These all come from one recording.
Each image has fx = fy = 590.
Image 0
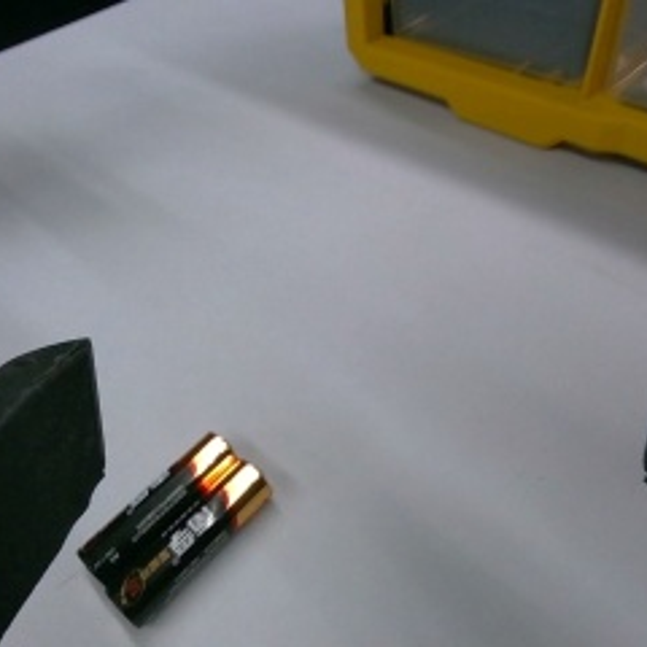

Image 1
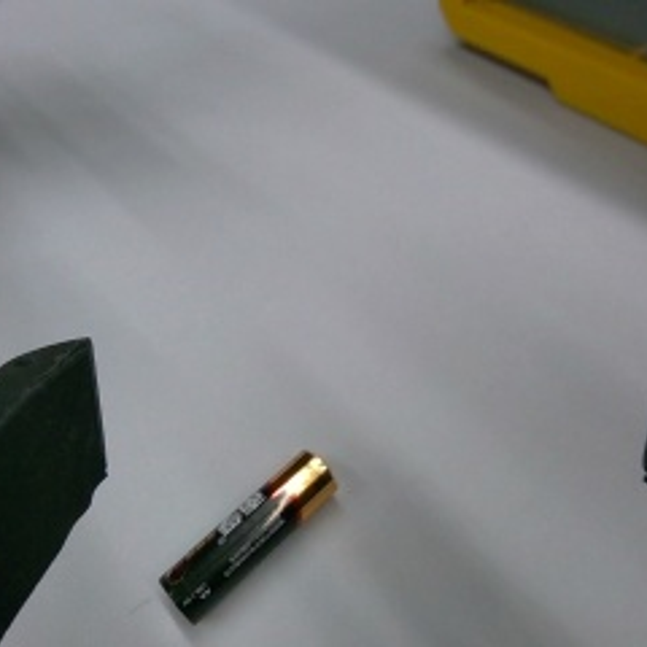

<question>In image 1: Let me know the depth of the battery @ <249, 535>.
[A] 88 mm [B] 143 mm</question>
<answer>B</answer>
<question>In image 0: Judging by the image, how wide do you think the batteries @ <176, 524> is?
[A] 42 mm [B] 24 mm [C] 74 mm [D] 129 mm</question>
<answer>B</answer>
